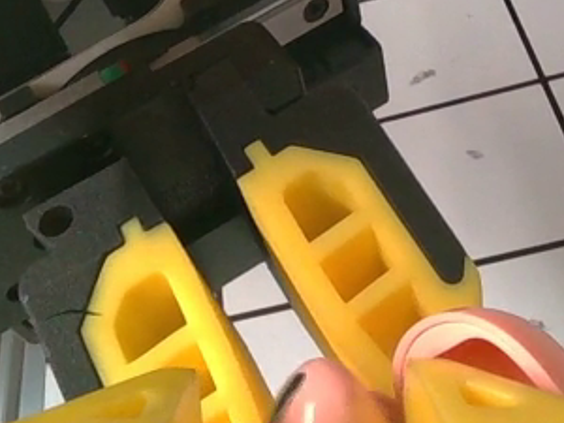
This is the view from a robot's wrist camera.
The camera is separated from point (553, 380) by 8.5 cm.
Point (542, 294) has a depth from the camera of 35.9 cm.
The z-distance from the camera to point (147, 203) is 12.3 cm.
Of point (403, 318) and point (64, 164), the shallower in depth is point (403, 318).
